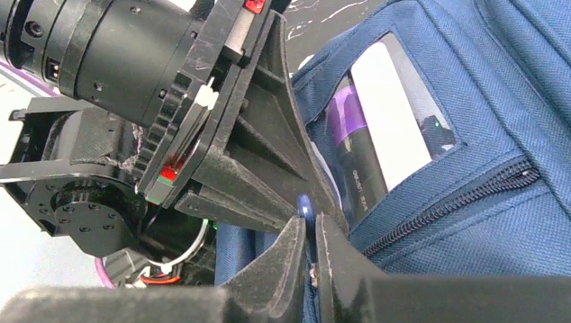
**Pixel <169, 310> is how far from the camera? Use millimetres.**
34 mm

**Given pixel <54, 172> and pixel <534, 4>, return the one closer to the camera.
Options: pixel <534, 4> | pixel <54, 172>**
pixel <534, 4>

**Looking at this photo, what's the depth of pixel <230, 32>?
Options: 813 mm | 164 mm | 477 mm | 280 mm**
164 mm

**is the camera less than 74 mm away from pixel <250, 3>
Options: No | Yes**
No

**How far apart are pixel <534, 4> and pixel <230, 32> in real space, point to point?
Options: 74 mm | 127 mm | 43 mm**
127 mm

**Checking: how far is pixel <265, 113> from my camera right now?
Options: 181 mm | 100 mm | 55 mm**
181 mm

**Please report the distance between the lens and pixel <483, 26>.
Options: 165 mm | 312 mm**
165 mm

